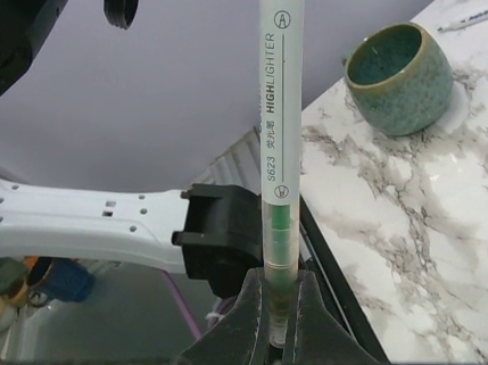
which way would the green cup have to go, left or right, to be in the middle of the frame horizontally?
=> Left
Does the green cup have a width larger than 23 cm?
=> Nope
